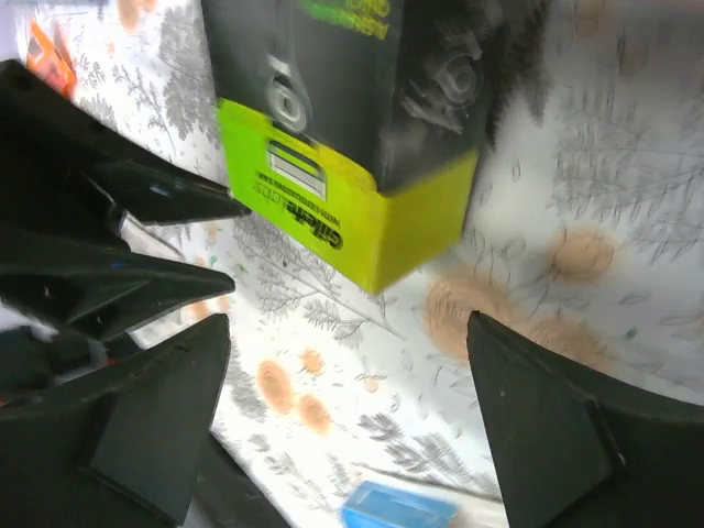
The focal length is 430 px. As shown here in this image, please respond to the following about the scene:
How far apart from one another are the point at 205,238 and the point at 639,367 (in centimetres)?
29.1

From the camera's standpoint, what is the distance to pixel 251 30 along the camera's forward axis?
141 millimetres

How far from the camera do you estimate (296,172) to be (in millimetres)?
160

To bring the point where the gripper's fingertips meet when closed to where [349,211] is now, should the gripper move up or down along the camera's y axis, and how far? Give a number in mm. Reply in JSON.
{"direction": "up", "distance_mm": 38}

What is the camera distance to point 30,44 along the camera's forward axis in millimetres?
484

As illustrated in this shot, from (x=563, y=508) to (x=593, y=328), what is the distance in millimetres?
92

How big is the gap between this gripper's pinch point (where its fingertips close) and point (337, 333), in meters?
0.11

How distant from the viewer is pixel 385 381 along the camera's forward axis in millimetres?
234

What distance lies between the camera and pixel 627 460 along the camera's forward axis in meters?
0.06

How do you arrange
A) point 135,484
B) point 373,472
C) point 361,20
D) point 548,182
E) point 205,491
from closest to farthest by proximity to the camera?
point 135,484 < point 361,20 < point 548,182 < point 373,472 < point 205,491

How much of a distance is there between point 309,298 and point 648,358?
17.4 centimetres

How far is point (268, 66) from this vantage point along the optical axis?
143 mm

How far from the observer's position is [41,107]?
19.2cm

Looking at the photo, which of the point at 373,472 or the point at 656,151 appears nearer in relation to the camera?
the point at 656,151

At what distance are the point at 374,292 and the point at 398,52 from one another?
79mm

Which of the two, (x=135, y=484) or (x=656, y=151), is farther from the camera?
(x=656, y=151)

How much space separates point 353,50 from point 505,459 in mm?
116

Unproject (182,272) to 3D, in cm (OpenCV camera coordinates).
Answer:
(-7.8, 0.2, 19.7)

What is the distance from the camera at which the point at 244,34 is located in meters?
0.14

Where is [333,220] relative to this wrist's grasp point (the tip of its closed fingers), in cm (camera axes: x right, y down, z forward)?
(-0.5, -3.6, 0.7)

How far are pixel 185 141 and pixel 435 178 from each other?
24.9 centimetres

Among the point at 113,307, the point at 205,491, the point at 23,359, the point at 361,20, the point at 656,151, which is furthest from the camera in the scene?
the point at 23,359

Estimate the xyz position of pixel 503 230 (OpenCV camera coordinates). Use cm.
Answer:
(6.0, -1.5, 17.3)

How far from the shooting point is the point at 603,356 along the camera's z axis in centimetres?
15.6

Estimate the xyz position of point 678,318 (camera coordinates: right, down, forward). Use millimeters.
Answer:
(105, 16, 138)

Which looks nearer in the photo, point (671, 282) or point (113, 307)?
point (671, 282)

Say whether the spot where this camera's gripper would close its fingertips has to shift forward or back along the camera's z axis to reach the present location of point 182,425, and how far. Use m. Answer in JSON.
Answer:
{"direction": "back", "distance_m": 0.042}
